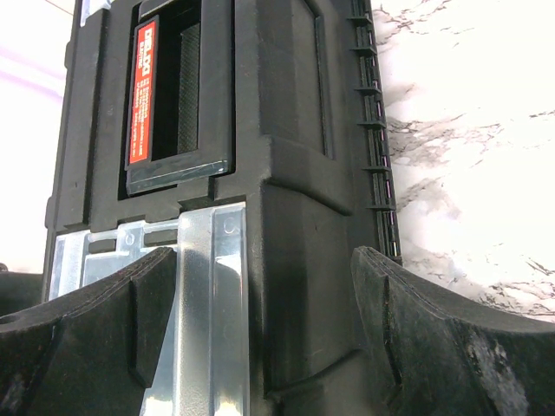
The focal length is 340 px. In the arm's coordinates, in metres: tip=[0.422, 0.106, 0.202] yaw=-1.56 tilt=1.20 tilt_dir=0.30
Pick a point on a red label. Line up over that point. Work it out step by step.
Red label: at (143, 86)
Spot straight below the gripper: (265, 254)
Offset right in the picture ≈ -0.069 m
Offset up in the picture ≈ 0.098 m
Picture right, in the arm's axes = (cos(yaw), sin(yaw)) = (cos(-1.56), sin(-1.56)) = (0.011, -1.000)
Picture up, in the arm's axes = (-sin(yaw), cos(yaw)) = (1.000, 0.011)
Move = offset right · picture right + offset up · picture up = -0.069 · (0.011, -1.000) + 0.098 · (1.000, 0.011) = (0.097, 0.070) m
New position = tip + move = (0.422, 0.106) + (0.097, 0.070) = (0.519, 0.176) m
Length of the move = √(0.097² + 0.070²) = 0.120 m
Lined up before the move (within 0.02 m)? 0.120 ≥ 0.02, so no
